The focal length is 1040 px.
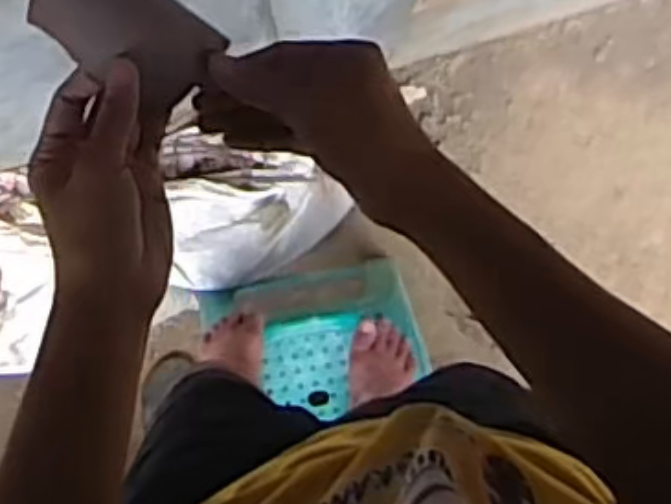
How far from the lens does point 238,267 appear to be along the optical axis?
1.640 metres

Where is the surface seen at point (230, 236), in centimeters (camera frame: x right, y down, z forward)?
(-16.5, -2.5, 162.4)

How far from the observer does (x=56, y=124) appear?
55.5 cm

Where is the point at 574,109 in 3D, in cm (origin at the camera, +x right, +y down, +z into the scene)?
(43.7, -26.3, 195.1)

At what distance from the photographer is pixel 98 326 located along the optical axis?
0.518 m

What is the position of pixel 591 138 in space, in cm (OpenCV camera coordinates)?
(46.5, -20.8, 194.7)

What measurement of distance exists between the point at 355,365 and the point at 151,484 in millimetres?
717

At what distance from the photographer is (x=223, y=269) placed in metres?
1.645

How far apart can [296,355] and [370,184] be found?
36.94 inches

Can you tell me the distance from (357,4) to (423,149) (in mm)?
611

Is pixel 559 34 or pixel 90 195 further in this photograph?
pixel 559 34

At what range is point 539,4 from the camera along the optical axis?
68.00 inches

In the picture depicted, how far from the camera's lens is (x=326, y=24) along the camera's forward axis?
3.699 feet

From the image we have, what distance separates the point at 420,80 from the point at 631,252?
1.659 feet

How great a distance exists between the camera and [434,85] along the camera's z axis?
1920 millimetres

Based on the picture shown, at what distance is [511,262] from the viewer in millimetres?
541

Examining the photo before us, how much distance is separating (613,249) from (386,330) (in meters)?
0.703

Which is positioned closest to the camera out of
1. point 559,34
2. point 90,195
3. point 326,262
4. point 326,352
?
point 90,195

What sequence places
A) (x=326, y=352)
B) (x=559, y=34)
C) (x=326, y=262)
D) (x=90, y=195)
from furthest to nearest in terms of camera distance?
1. (x=559, y=34)
2. (x=326, y=262)
3. (x=326, y=352)
4. (x=90, y=195)

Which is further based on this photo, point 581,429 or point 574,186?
point 574,186

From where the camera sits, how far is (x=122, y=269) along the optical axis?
20.61 inches

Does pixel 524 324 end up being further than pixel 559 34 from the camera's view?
No

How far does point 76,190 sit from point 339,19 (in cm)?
67.0
